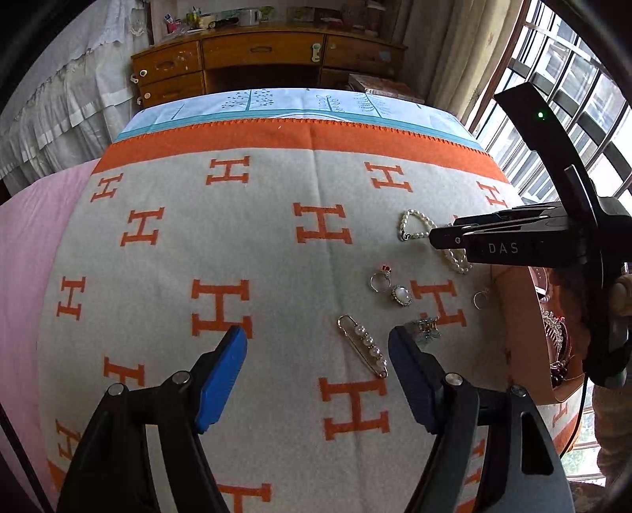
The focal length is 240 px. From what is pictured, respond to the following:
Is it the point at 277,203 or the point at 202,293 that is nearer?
the point at 202,293

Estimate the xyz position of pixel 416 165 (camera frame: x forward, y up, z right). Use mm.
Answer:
(267, 128, 128)

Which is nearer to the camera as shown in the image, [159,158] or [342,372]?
[342,372]

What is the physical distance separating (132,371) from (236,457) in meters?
0.098

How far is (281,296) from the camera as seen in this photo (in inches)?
6.82

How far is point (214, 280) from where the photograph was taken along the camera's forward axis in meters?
0.173

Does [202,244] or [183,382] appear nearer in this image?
[183,382]

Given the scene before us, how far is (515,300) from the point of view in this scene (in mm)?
168

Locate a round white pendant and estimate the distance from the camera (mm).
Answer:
(401, 294), 179 mm

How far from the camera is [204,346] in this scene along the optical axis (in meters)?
0.150

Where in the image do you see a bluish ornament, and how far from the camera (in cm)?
(426, 330), 16.4 cm

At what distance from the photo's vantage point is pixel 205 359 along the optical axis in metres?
0.086

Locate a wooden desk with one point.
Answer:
(268, 50)

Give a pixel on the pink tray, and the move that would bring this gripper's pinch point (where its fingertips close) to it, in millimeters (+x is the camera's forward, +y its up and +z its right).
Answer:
(516, 328), offset (31, -21, 188)

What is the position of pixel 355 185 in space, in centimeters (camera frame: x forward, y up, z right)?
(23.4, 8.3, 4.1)

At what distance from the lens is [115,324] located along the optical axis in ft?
0.474

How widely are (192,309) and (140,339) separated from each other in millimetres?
51

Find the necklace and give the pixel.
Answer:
[403, 224]

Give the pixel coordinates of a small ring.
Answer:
(479,300)

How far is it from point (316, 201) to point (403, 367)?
165 millimetres

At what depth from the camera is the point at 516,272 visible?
0.168m

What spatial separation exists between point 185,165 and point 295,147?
0.128 meters

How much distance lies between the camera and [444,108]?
1.817 ft
